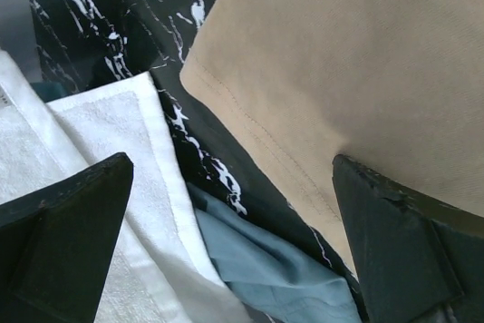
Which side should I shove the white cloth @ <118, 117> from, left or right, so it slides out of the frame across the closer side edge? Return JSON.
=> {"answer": "right"}
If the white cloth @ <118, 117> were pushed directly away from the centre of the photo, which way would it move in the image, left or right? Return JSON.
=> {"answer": "left"}
